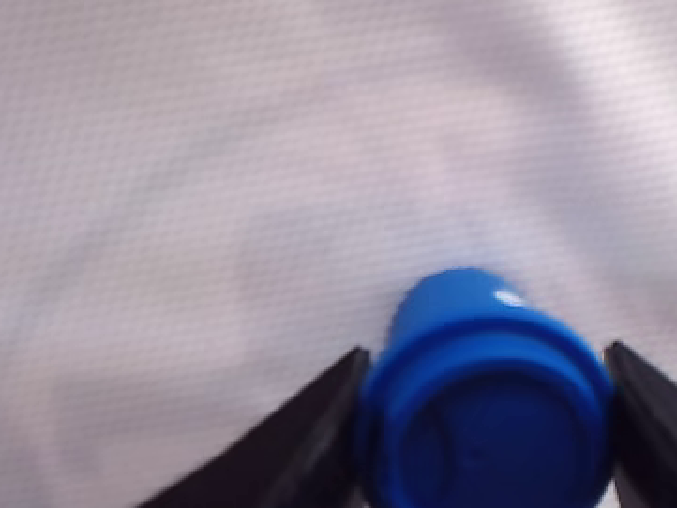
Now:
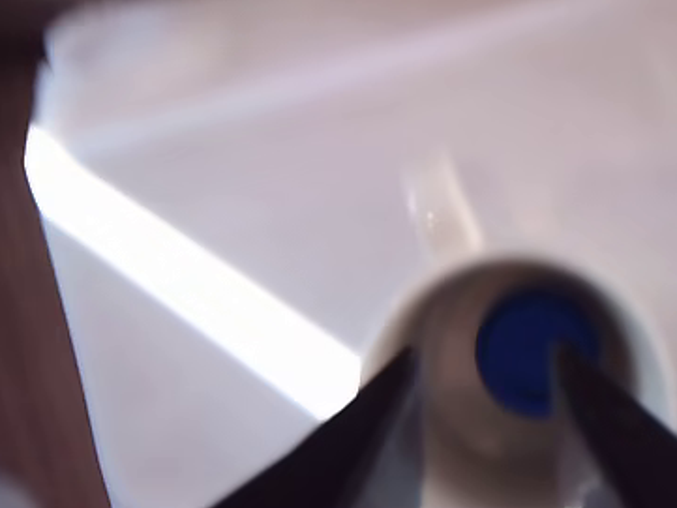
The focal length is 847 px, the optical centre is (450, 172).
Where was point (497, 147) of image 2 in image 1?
out of view
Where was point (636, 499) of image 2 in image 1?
on the gripper
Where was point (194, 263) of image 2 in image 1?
out of view
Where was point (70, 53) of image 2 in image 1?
out of view
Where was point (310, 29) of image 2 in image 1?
out of view
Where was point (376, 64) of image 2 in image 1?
out of view
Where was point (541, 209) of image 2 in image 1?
out of view
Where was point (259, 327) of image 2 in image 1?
out of view
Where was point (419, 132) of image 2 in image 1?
out of view
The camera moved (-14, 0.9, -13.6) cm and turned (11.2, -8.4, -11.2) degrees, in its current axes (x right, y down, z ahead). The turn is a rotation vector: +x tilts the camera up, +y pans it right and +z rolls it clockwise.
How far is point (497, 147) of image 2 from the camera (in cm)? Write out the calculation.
Same point in image 1: out of view, so can't triangulate
Depth by eye ≈ 28.5 cm
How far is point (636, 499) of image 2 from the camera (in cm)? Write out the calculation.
Same point in image 1: it moves with the camera, so can't triangulate
Depth by eye ≈ 8.5 cm
